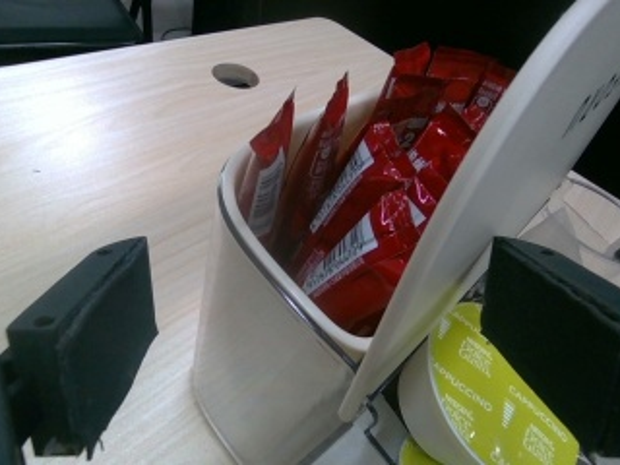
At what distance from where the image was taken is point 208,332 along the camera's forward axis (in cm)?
16.1

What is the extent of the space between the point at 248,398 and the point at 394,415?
0.05m

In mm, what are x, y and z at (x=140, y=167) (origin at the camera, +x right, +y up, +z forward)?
(-126, 48, 304)

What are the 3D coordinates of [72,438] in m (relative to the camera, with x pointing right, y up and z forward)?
(-0.037, -0.032, 0.062)

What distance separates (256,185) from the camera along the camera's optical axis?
0.11 meters

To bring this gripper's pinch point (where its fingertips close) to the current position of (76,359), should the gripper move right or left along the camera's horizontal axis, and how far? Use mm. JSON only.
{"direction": "left", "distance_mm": 36}

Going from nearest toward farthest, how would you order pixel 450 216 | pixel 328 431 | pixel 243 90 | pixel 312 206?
pixel 450 216 < pixel 328 431 < pixel 312 206 < pixel 243 90

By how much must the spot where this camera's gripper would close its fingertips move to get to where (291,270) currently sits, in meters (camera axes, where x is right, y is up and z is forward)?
(-0.007, -0.006, 0.040)

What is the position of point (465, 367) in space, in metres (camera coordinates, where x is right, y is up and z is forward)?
(0.046, -0.040, 0.127)

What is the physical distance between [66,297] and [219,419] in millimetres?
141

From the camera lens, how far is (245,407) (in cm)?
15.7

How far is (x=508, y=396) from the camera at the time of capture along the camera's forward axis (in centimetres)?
12.8

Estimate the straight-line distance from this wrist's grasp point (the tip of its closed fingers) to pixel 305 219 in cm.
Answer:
3.8

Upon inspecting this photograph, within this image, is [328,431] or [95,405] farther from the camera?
[328,431]

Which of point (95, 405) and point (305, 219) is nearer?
point (95, 405)

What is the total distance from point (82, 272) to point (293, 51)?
0.49 metres

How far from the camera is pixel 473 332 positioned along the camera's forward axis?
5.40 inches

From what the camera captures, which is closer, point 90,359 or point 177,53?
point 90,359

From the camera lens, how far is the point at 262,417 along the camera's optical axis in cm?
14.8

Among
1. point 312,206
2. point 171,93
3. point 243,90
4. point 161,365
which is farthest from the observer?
point 243,90

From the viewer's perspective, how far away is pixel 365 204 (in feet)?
0.43

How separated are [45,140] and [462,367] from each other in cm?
31.0

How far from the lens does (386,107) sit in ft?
0.45

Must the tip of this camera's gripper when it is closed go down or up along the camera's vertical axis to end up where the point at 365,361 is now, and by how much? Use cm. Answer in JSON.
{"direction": "down", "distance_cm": 1.9}

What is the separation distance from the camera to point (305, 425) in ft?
0.41

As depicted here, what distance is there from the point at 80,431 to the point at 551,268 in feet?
0.27

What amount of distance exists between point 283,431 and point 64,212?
20.6cm
